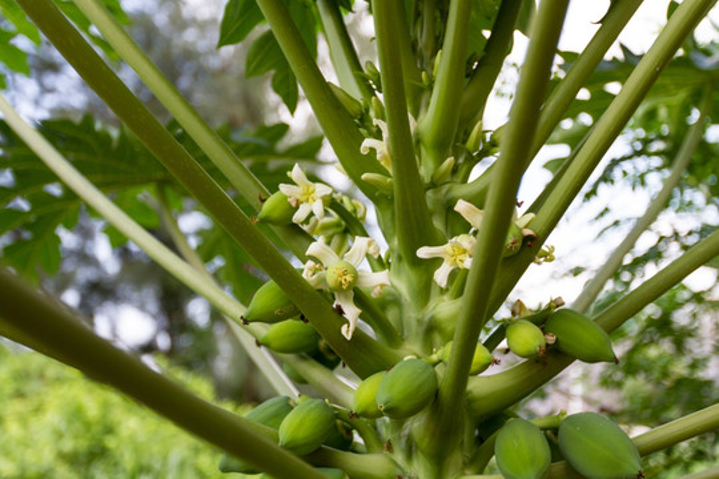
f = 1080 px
the small unripe fruit near <579, 337> to the spot at pixel <65, 341> dist - 34.8 cm
the cream-colored flower near <345, 276> depth estimate - 69.6 cm
camera range to the flower petal near <348, 312> - 69.5 cm
the spot at pixel <498, 386> depth - 70.0 cm
measured depth of the small unripe fruit near <579, 337> - 67.4 cm
the spot at pixel <65, 341> distance to camera - 44.2 cm
